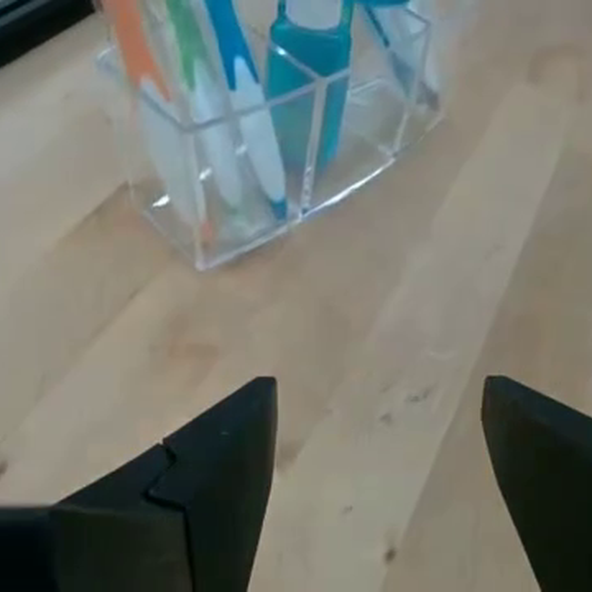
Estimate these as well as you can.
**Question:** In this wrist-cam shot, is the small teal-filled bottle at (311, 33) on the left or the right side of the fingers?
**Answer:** left

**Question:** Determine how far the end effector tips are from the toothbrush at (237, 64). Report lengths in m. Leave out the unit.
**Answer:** 0.155

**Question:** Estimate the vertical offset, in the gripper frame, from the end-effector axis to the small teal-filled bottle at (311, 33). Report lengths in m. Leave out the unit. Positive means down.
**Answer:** -0.085

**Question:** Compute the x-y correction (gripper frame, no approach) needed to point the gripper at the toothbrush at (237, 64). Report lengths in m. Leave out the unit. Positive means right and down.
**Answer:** (-0.046, -0.071)

